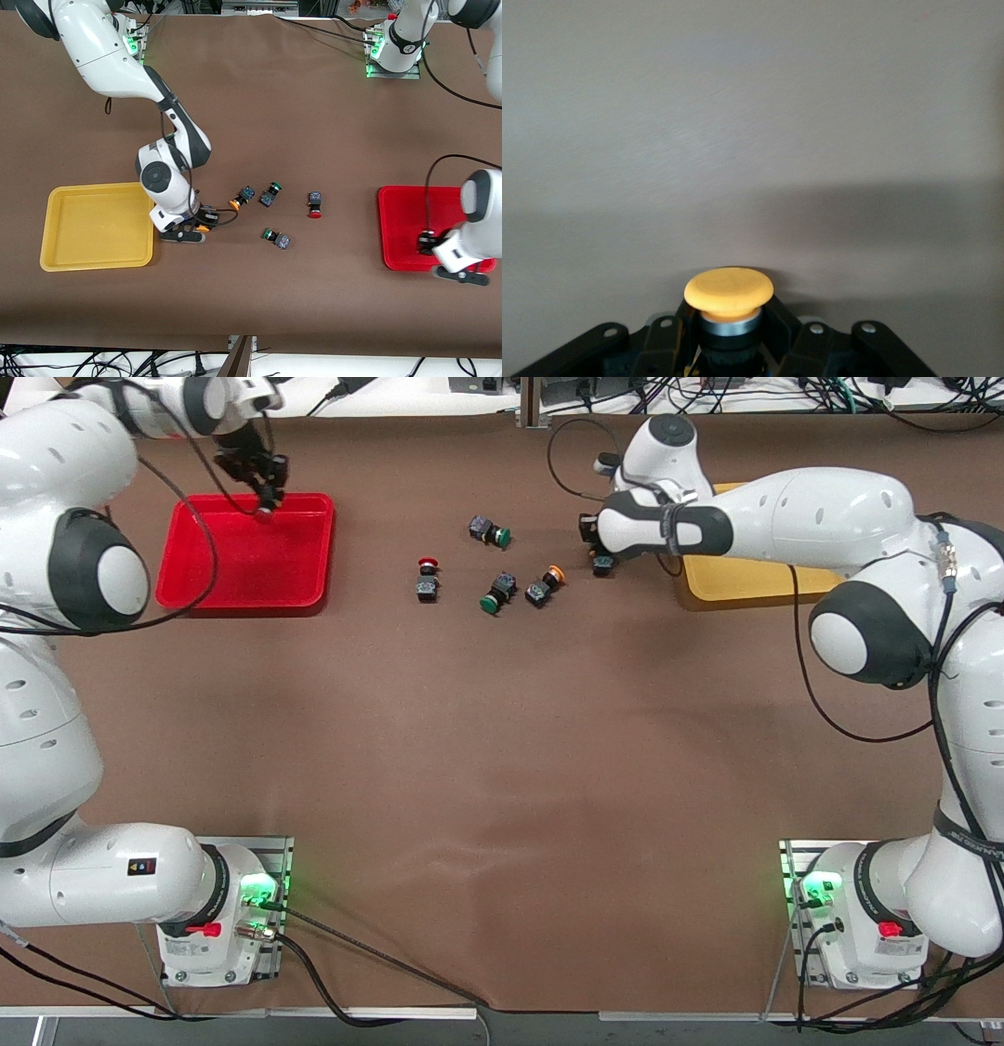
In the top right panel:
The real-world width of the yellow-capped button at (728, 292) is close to 4 cm.
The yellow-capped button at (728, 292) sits 13 cm from the camera.
